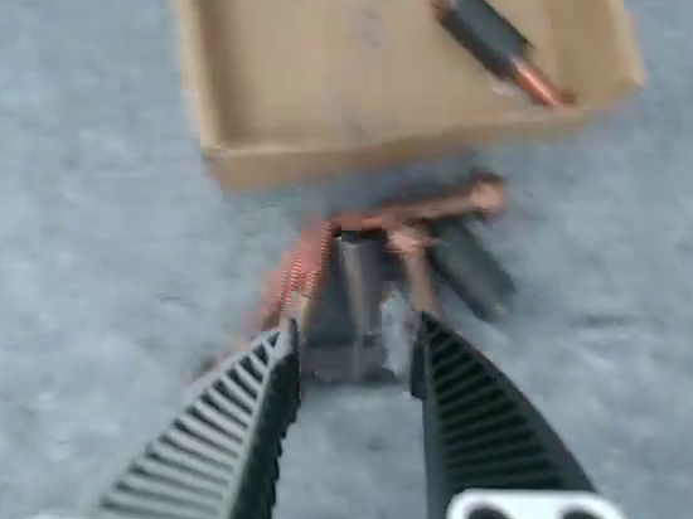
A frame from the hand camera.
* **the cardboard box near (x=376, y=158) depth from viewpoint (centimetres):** 21.0
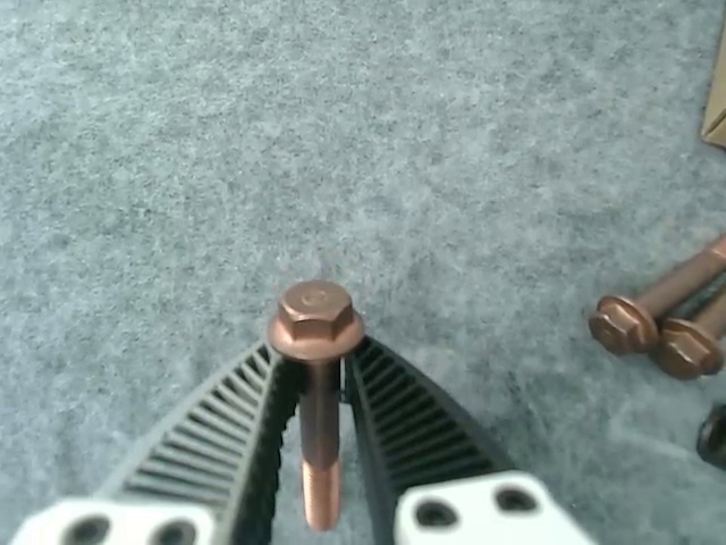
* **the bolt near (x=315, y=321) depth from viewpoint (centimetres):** 10.6
